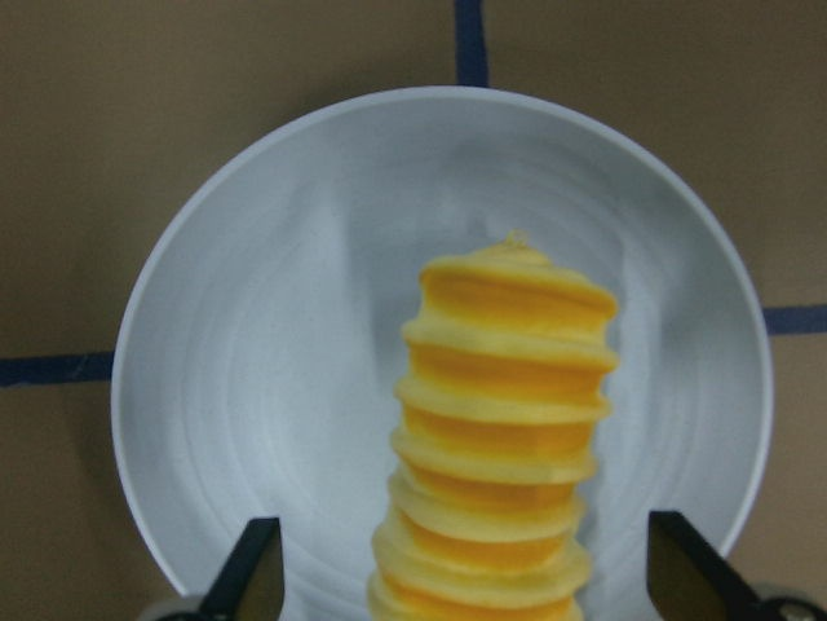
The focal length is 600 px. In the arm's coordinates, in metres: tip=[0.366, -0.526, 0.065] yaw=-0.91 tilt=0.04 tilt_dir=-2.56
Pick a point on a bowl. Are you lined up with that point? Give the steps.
Bowl: at (260, 355)
Where the gripper would land: (459, 524)
Gap right in the picture ≈ -0.066 m
Gap up in the picture ≈ 0.035 m
Picture right, in the arm's axes = (cos(yaw), sin(yaw)) = (cos(-0.91), sin(-0.91)) = (0.614, -0.790)
Picture up, in the arm's axes = (-sin(yaw), cos(yaw)) = (0.790, 0.614)
Move = gap right × picture right + gap up × picture up = -0.066 × (0.614, -0.790) + 0.035 × (0.790, 0.614) = (-0.013, 0.074) m
Target = tip + move = (0.366, -0.526) + (-0.013, 0.074) = (0.353, -0.452) m
Length of the move = √((-0.013)² + 0.074²) = 0.075 m
Lined up (within 0.02 m)? 0.075 ≥ 0.02, so no
